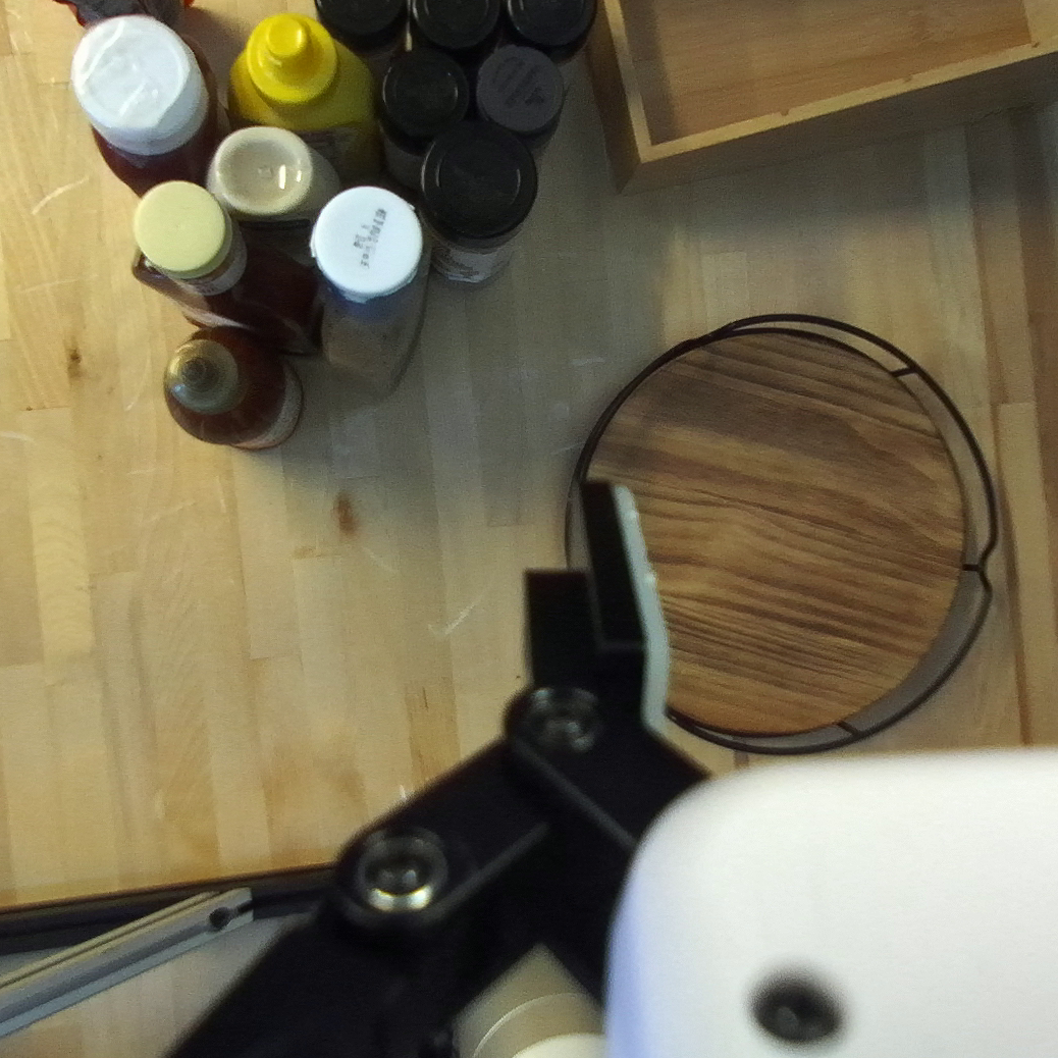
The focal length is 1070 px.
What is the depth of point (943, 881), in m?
0.07
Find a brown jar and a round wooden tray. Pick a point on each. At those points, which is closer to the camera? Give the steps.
Brown jar: pixel (234, 399), depth ≈ 46.7 cm
Round wooden tray: pixel (772, 440), depth ≈ 60.8 cm
Depths: 46.7 < 60.8
Closer: brown jar
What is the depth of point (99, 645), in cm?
60.4
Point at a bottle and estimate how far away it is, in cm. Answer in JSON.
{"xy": [242, 287], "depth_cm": 45.0}
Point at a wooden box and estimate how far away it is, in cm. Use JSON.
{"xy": [757, 65], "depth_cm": 62.3}
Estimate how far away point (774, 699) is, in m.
0.61
